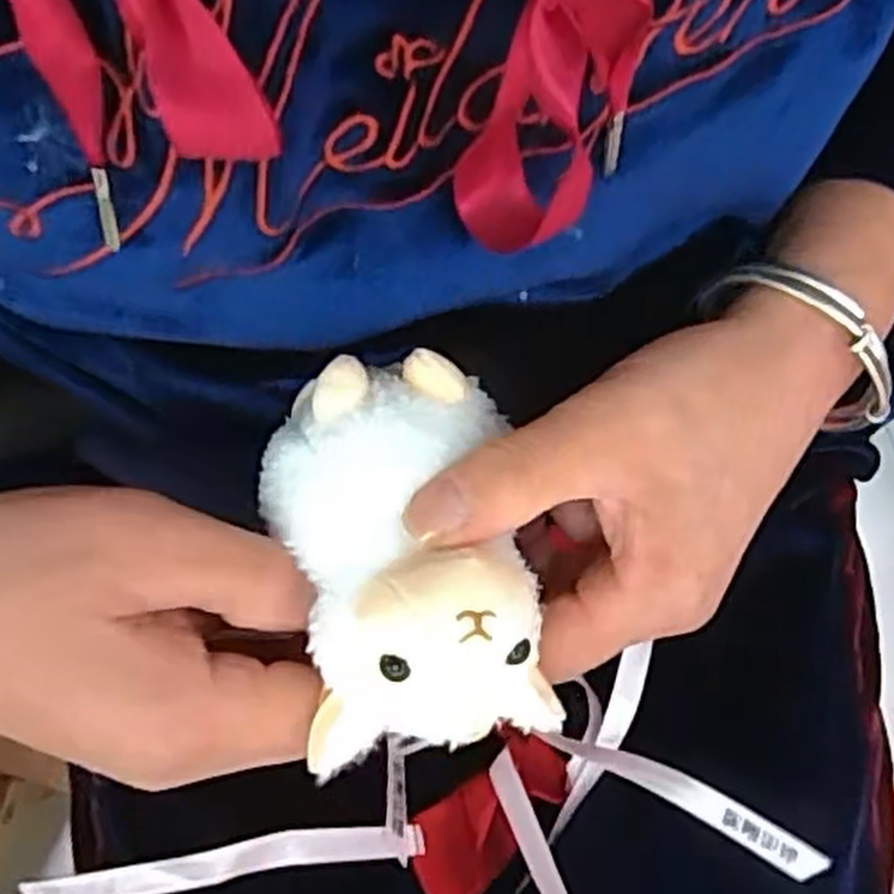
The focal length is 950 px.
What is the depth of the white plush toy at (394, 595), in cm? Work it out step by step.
Opposite edges: (354, 356), (432, 745)
True span ≈ 10.4 cm
Span in the image = √((432 − 354)² + (745 − 356)²) = 397 px
Distance from the camera = focal length × true span ÷ span in the image = 950 × 10.4 ÷ 397 = 24.9 cm
